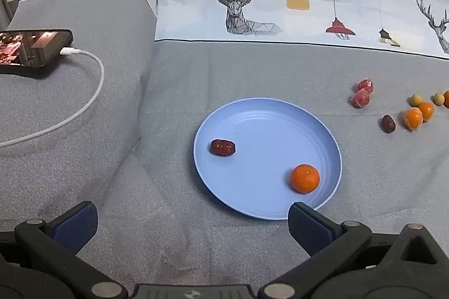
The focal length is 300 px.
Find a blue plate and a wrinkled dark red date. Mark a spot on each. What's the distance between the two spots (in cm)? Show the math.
Blue plate: at (274, 135), depth ~ 40.5 cm
Wrinkled dark red date: at (222, 148), depth ~ 37.7 cm
Difference in the image plane ~ 7.9 cm
Depth difference = 40.5 - 37.7 = 2.8 cm
Straight-line distance = sqrt(difference in the image plane**2 + depth difference**2) = sqrt(7.9**2 + 2.8**2) = 8.4 cm
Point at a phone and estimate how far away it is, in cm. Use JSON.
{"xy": [16, 51], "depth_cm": 28.2}
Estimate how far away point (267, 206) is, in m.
0.33
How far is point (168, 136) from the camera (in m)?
0.41
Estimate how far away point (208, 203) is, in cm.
34.1
